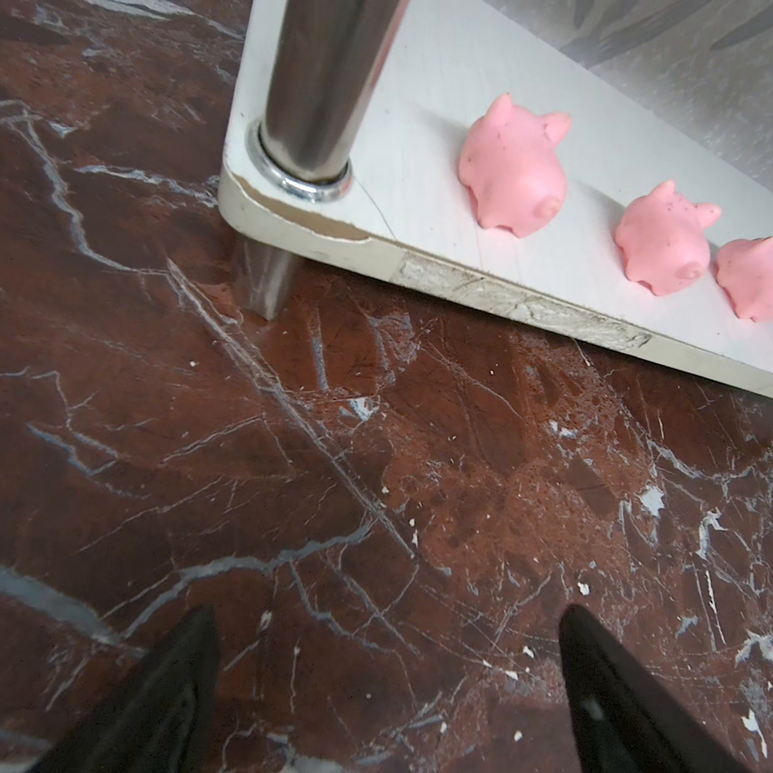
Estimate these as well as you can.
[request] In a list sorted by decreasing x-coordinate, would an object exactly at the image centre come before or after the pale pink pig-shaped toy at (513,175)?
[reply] after
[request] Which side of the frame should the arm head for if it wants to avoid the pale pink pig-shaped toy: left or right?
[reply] left
